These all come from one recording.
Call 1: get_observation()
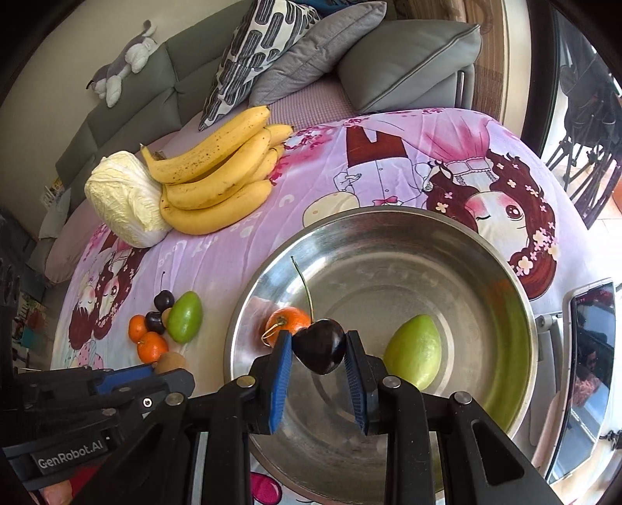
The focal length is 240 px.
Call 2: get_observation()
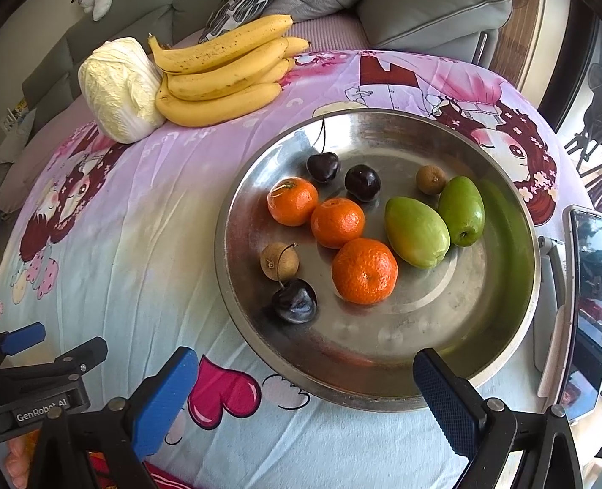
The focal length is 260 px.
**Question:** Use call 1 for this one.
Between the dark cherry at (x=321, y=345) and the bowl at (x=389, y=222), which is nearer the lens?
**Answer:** The dark cherry.

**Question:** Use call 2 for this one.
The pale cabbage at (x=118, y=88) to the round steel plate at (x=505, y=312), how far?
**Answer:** 44.8 cm.

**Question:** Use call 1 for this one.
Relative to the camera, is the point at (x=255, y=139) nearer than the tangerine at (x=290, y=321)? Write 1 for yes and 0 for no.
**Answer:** 0

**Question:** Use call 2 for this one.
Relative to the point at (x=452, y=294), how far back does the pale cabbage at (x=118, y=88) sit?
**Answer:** 6.1 cm.

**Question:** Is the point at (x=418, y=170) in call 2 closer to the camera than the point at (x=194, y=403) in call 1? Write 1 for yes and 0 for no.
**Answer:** 0

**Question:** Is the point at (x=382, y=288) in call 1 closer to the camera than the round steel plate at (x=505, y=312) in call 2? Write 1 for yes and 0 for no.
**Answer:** 0

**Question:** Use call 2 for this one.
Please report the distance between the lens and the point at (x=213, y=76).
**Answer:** 25.4 cm.

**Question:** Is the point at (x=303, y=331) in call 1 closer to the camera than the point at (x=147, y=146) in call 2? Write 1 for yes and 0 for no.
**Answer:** 1

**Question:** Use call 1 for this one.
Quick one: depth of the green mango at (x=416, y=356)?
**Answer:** 13.4 cm.

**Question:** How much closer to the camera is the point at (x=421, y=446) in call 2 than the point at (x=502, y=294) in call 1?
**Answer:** 3.2 cm.

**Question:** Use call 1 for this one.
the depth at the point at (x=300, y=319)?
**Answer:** 17.7 cm.

